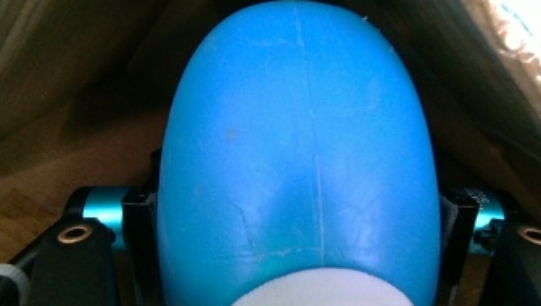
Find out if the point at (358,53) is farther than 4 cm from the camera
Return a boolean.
True

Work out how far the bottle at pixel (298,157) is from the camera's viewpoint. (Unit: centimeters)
6.7 cm, roughly.

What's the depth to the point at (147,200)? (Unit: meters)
It's 0.081 m away.

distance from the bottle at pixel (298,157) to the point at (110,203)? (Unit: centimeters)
They're about 4.7 cm apart.

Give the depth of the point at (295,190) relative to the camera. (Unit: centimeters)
Roughly 6.6 cm.

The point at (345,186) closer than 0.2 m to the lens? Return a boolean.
True

